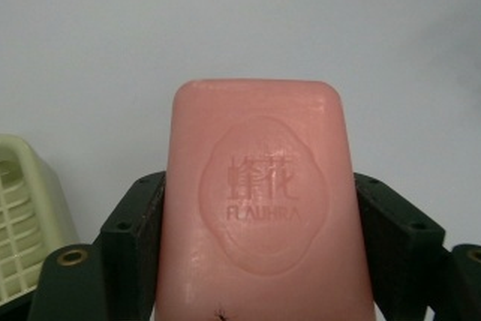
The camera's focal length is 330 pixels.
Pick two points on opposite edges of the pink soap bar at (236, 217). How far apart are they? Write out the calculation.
Actual size ≈ 4.9 cm
Edge pixels: (164, 217), (358, 217)
Size in pixels = 358 - 164 = 194 px
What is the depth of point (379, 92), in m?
0.248
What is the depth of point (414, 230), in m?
0.067
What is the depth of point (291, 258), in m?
0.076
